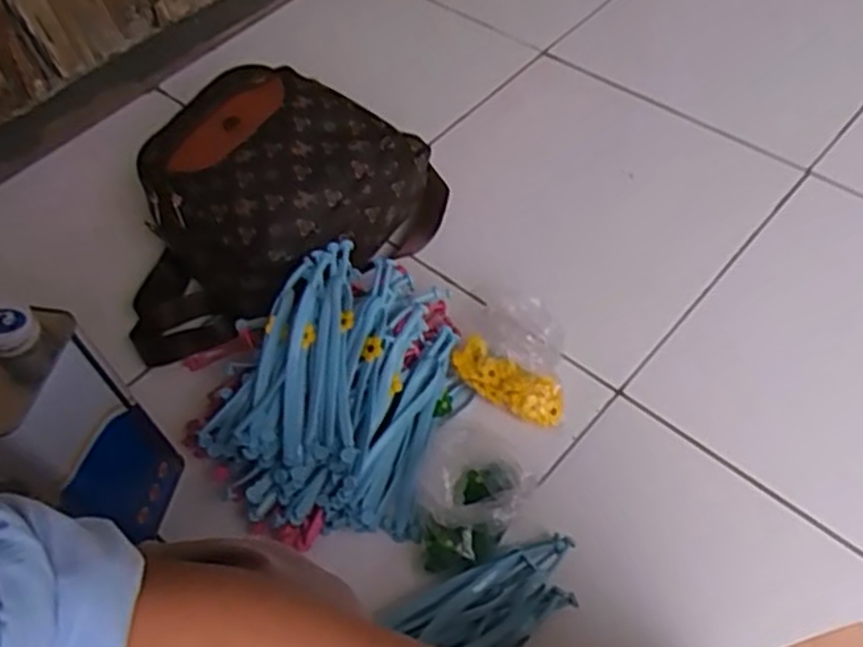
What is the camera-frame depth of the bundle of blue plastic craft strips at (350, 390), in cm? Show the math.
Opposite edges: (403, 268), (252, 524)
Actual span across the line of sight ≈ 27.5 cm
Span in the image = sqrt((403 - 252)^2 + (524 - 268)^2) = 297 px
Focal length ≈ 760 px
Distance = focal length * actual span / span in the image = 760 * 27.5 / 297 = 70.4 cm
